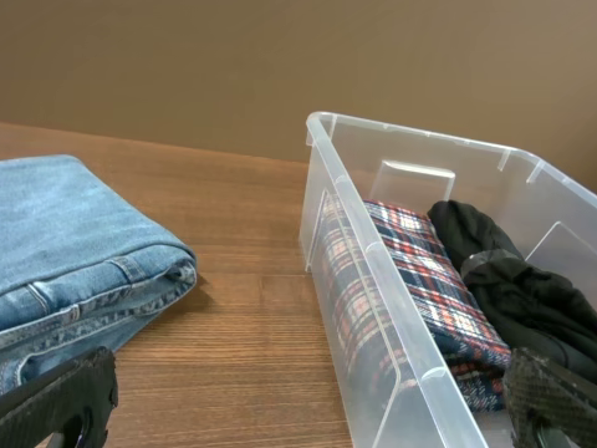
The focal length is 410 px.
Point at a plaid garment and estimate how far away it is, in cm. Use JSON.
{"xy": [476, 354], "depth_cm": 28.2}
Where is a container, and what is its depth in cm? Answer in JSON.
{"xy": [399, 166], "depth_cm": 44.3}
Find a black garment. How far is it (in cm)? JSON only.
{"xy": [540, 312], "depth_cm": 31.0}
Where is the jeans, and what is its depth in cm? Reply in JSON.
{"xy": [51, 271], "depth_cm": 26.4}
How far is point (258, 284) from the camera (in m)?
0.37
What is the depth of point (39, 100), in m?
0.52
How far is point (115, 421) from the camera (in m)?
0.24
